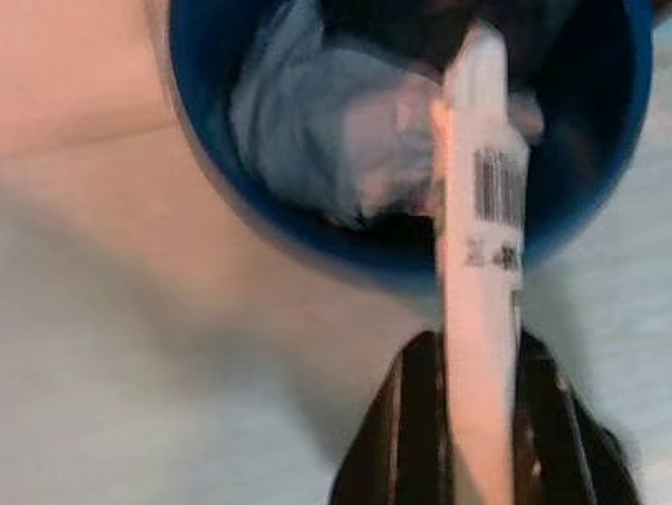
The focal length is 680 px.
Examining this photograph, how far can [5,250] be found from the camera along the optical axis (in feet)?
2.083

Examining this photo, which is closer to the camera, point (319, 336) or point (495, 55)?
point (495, 55)

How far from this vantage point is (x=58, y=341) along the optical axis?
63.1cm

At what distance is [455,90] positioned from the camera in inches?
3.89

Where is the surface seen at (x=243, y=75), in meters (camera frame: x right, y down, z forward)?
(-0.070, -0.135, 0.523)

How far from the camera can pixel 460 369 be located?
8.4 centimetres

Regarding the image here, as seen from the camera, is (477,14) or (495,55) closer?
(495,55)

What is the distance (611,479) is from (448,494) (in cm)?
2.0

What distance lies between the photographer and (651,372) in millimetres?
642

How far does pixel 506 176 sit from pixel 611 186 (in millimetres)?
343

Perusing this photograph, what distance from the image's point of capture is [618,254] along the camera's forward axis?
650 millimetres

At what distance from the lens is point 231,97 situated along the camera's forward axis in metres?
0.520

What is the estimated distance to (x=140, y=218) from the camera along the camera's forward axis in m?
0.642

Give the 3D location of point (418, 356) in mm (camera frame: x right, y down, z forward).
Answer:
(11, 14, 91)

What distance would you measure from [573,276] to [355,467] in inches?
24.01

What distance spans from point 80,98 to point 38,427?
29.6cm

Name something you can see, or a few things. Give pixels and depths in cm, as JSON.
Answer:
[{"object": "barcode", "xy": [478, 180], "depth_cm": 9.2}]

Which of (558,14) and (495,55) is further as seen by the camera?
(558,14)
